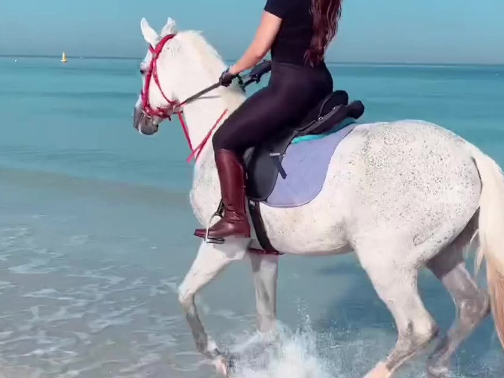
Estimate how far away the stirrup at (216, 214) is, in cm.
456.6
